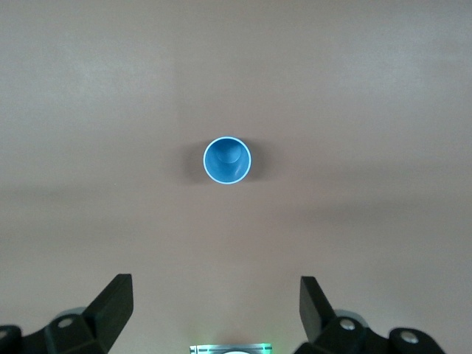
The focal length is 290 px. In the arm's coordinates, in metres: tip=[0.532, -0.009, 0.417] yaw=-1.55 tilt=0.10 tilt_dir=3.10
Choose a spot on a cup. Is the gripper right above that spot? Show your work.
Cup: at (228, 159)
Going straight down, the gripper lands at: (231, 164)
Offset right in the picture ~ -0.006 m
Offset up in the picture ~ 0.008 m
Picture right, in the arm's axes = (cos(yaw), sin(yaw)) = (cos(-1.55), sin(-1.55)) = (0.021, -1.000)
Picture up, in the arm's axes = (-sin(yaw), cos(yaw)) = (1.000, 0.021)
Move = offset right * picture right + offset up * picture up = -0.006 * (0.021, -1.000) + 0.008 * (1.000, 0.021) = (0.008, 0.006) m
Target = tip + move = (0.532, -0.009) + (0.008, 0.006) = (0.540, -0.003) m
Length of the move = sqrt(0.008**2 + 0.006**2) = 0.010 m
Lined up (within 0.02 m)? 0.010 < 0.02, so yes
